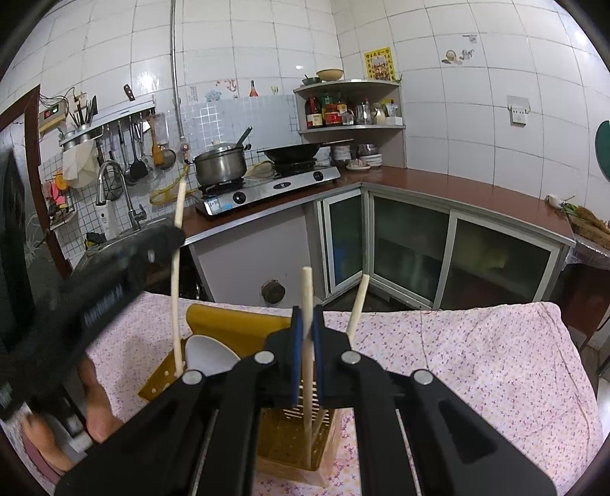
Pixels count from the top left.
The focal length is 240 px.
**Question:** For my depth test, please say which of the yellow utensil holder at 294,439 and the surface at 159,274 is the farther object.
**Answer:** surface at 159,274

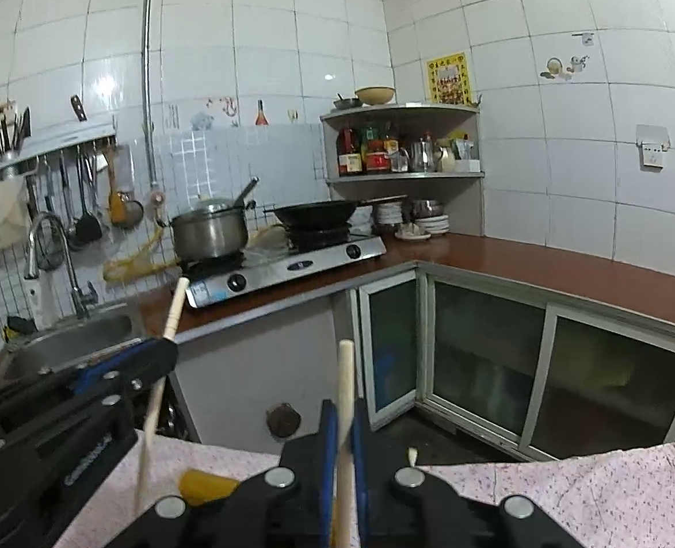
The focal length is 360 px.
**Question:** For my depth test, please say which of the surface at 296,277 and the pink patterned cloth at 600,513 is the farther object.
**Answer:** surface at 296,277

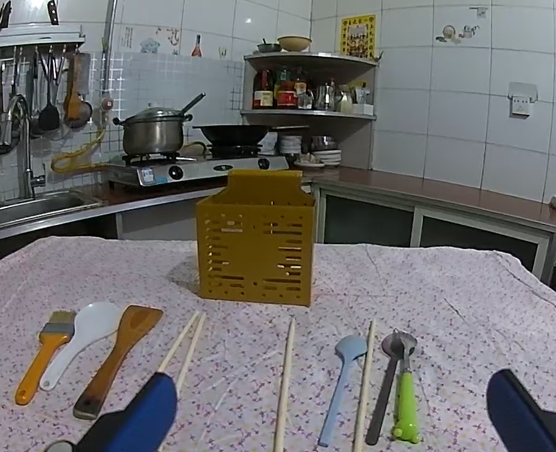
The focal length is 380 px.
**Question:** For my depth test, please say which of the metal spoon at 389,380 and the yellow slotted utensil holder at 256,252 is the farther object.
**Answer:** yellow slotted utensil holder

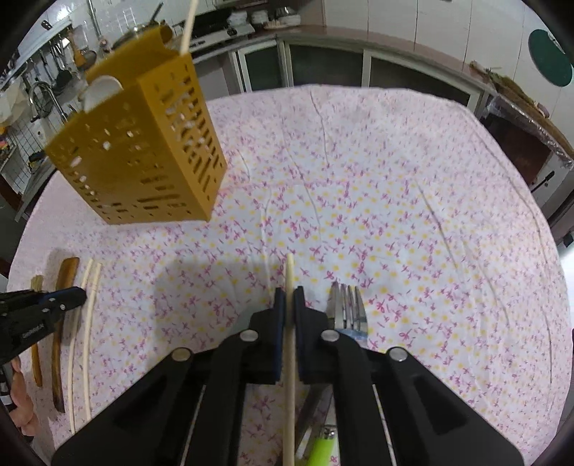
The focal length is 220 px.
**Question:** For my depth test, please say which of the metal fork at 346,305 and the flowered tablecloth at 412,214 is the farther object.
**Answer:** flowered tablecloth

